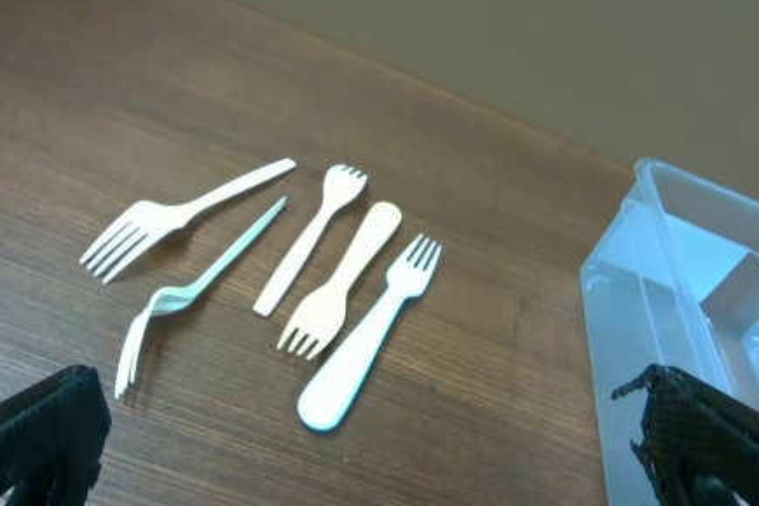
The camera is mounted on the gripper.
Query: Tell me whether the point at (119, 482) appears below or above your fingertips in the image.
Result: The point at (119, 482) appears below the fingertips in the image.
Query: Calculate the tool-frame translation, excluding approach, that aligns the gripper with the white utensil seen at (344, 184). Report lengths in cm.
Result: Aligning the claw with the white utensil seen at (344, 184) in the gripper's frame takes 2.4cm to the left and 10.2cm down.
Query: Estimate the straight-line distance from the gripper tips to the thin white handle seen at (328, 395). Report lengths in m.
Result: Looks like 0.195m.
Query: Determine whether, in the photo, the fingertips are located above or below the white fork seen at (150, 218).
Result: In the photo, the fingertips are below the white fork seen at (150, 218).
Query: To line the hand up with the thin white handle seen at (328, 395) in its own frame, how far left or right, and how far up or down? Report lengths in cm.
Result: The alignment correction needed for the thin white handle seen at (328, 395) in the gripper's own frame is 2.4cm to the left and 13.9cm down.
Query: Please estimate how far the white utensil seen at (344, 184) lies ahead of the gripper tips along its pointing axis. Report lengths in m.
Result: 0.301m in the pointing direction.
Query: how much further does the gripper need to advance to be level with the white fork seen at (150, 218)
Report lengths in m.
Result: Looks like 0.206m.
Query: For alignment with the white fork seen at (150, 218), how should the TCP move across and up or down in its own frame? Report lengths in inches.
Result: In the end effector's frame, pointing the fingers straight at the white fork seen at (150, 218) calls for a shift of 5.0in to the left and 3.1in down.
